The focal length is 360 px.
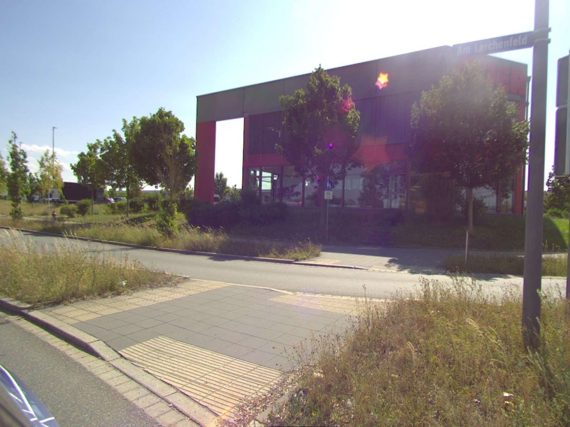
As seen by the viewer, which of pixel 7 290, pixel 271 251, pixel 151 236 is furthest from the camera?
pixel 151 236

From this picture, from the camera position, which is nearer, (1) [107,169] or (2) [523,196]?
(2) [523,196]

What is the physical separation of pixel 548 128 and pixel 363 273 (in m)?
7.05

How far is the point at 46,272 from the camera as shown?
244 inches

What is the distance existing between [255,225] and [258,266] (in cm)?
1175

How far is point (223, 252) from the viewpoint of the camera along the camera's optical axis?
13.4 meters

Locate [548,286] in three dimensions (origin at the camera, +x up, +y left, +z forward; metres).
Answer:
(-1.57, -5.77, 7.56)

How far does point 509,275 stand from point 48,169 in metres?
42.2

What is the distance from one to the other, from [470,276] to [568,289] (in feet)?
7.14

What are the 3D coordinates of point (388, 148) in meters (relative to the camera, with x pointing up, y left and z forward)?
(4.49, -7.32, 24.84)

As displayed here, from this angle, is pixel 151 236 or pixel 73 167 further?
pixel 73 167

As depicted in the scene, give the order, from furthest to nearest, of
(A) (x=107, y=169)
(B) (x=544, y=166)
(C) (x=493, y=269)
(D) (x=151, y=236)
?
(A) (x=107, y=169) → (D) (x=151, y=236) → (C) (x=493, y=269) → (B) (x=544, y=166)

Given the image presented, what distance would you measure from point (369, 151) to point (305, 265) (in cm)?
1649

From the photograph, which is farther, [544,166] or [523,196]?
[523,196]

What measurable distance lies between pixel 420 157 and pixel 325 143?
215 inches

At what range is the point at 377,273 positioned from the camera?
967 centimetres

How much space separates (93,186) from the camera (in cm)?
3239

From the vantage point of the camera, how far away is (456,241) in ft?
53.3

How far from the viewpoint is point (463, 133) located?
17866 millimetres

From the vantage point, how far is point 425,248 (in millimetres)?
15408

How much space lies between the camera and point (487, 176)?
655 inches

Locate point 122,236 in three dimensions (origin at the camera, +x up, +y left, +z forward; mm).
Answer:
(-1059, 7710, 17246)

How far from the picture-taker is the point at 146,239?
16037mm
